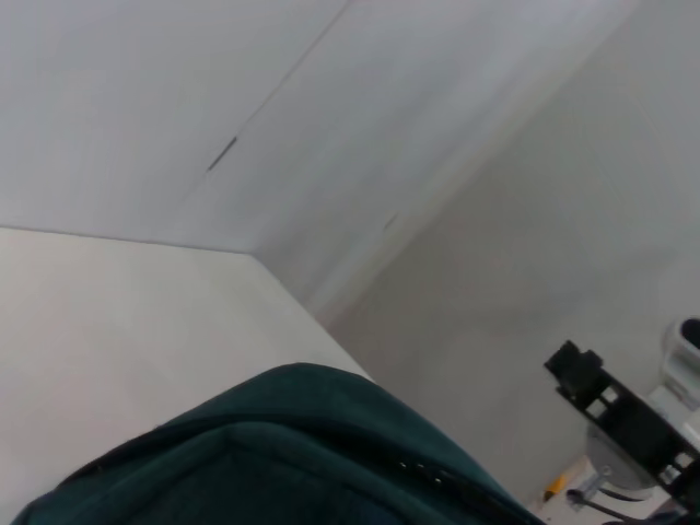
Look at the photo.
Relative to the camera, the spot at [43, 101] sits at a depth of forty-three centimetres.
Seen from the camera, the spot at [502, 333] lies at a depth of one hundred sixty-three centimetres.
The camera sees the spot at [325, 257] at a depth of one hundred nineteen centimetres.
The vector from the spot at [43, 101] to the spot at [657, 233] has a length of one hundred forty-three centimetres.
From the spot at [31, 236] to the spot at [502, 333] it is one hundred twenty-eight centimetres.
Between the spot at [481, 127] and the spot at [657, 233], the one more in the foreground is the spot at [481, 127].
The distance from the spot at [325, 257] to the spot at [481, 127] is forty-one centimetres.
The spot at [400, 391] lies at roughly one hundred sixty-nine centimetres from the camera.
